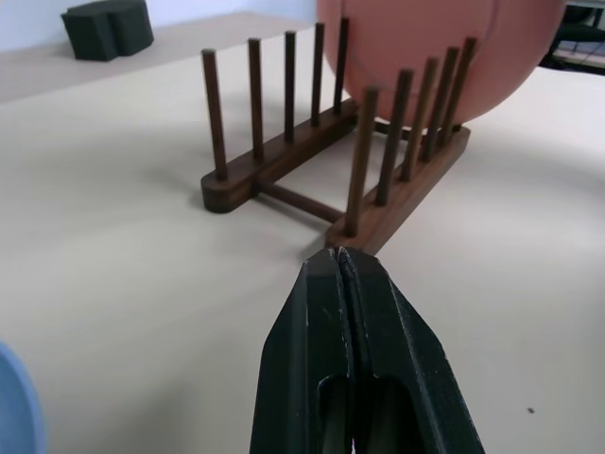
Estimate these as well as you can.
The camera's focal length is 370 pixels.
which one is more distant the point at <235, 189> or the point at <347, 311> the point at <235, 189>
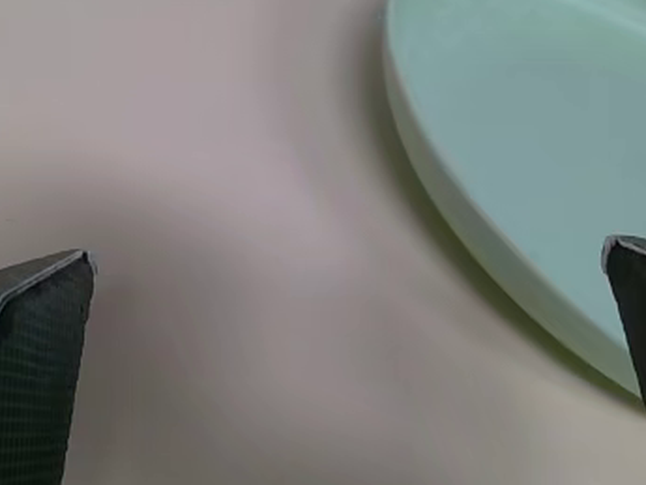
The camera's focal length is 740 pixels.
which one is more distant the point at <332, 72> or the point at <251, 470> the point at <332, 72>
